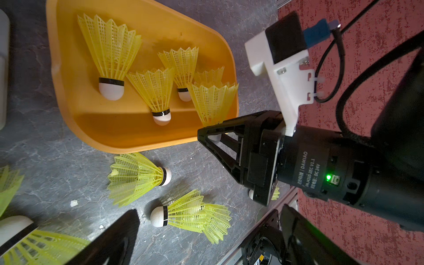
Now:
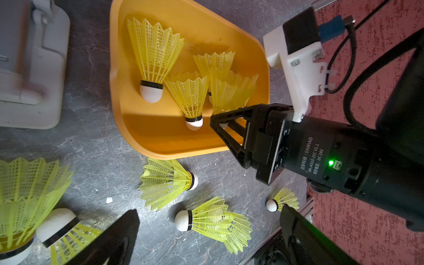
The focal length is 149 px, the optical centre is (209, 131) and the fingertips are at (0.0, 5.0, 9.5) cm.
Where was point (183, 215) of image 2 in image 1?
[158, 211]
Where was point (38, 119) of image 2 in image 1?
out of view
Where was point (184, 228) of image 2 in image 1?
[159, 224]
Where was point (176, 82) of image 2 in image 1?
[136, 77]
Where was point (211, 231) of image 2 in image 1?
[188, 223]
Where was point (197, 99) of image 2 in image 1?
[161, 92]
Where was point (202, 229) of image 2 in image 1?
[179, 222]
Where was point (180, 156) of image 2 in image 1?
[146, 148]
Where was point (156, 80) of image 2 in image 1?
[116, 76]
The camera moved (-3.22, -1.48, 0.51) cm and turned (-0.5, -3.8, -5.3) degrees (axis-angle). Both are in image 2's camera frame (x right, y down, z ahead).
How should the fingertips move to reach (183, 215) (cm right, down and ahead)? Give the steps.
In image 1: (158, 211)
Lens distortion: small
With the camera's turn undone = (158, 211) rotated by (0.5, 3.8, 5.3) degrees = (162, 203)
Shift in x = 162 - 183 = -21 px
Pixels from centre = 162 - 209 = -47 px
Depth = (focal length · move right - pixels from centre · move ahead) / shift = (149 · (-3.22) - (-47) · 0.51) / (-21) = (-479.78 - (-23.97)) / (-21) = -455.81 / (-21) = 21.7 cm
Right of the camera ≈ -3.9 cm
Down from the camera ≈ 11.5 cm
Offset = (right, down, depth) - fingertips = (-3.9, 11.5, 21.7) - (0.0, 5.0, 9.5) = (-3.9, 6.5, 12.2) cm
Would the fingertips close on that exact spot? no
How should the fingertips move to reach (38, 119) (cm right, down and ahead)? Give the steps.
In image 1: out of view, so can't triangulate
Estimated depth ≈ 13.3 cm
Right of the camera ≈ -15.4 cm
Down from the camera ≈ -1.0 cm
Offset = (right, down, depth) - fingertips = (-15.4, -1.0, 13.3) - (0.0, 5.0, 9.5) = (-15.4, -6.0, 3.8) cm
Would the fingertips close on that exact spot? no
